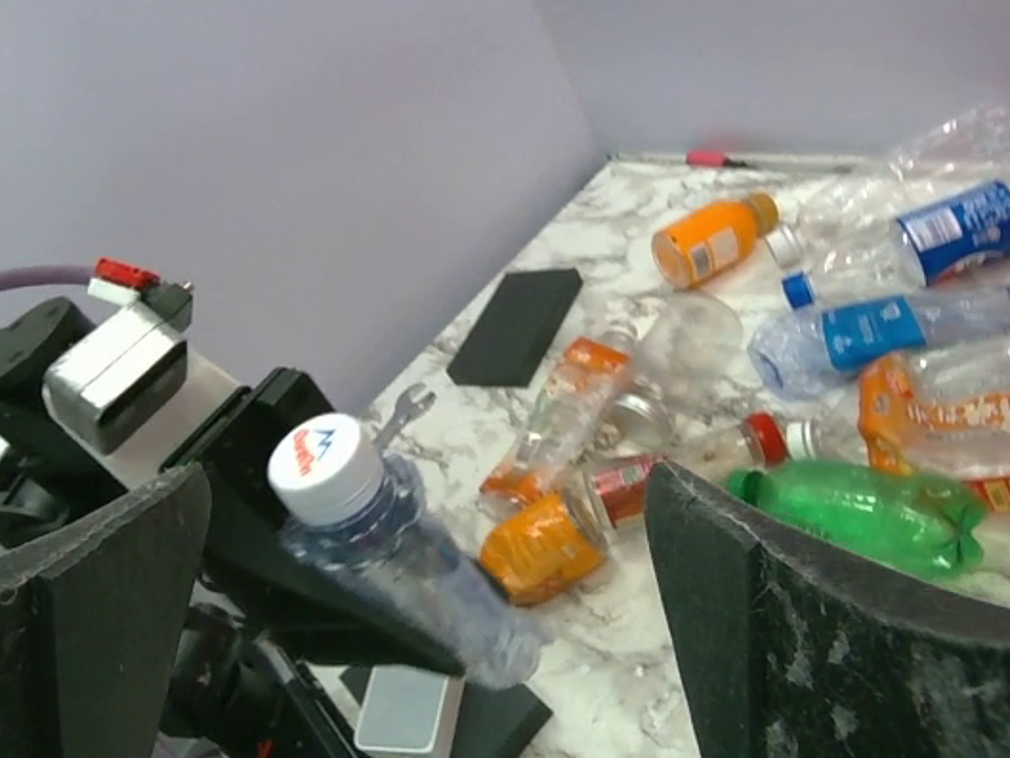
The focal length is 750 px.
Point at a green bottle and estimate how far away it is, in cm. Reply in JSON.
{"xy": [907, 522], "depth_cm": 43.0}
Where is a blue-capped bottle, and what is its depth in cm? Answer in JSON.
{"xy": [915, 249], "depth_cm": 57.9}
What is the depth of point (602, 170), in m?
1.007
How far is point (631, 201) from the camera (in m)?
0.918
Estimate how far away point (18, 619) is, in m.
0.085
